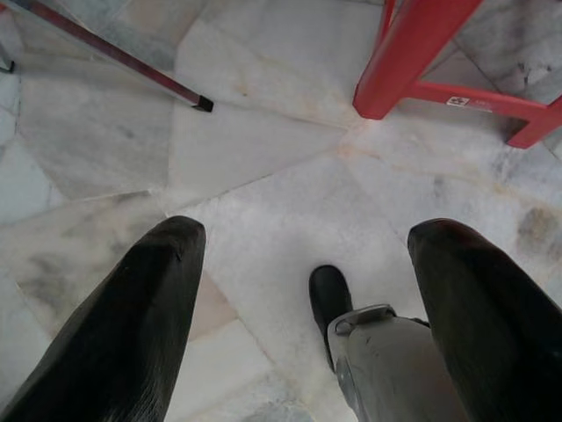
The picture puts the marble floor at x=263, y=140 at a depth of 67 cm.
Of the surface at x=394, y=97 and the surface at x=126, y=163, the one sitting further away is the surface at x=126, y=163.
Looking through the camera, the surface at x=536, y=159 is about 66 cm away.
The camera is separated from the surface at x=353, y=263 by 65 cm.
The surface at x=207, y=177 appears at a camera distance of 67 cm.
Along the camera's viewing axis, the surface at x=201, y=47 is 69 cm out.
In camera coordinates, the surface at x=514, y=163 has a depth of 66 cm.
